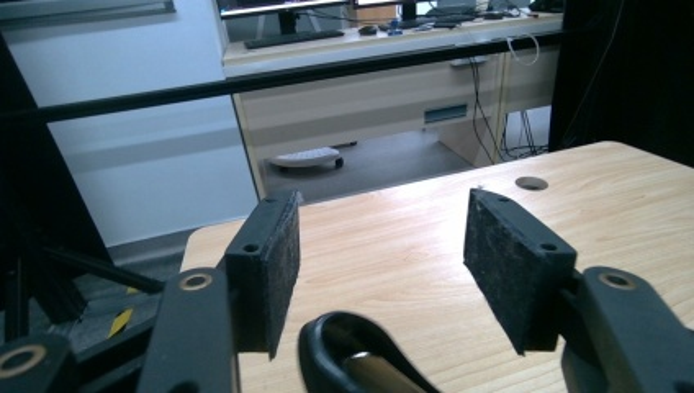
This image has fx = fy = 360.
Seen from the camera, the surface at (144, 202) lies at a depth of 1.42 m.
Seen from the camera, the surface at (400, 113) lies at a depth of 1.65 m.
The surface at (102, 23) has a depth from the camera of 1.14 m.
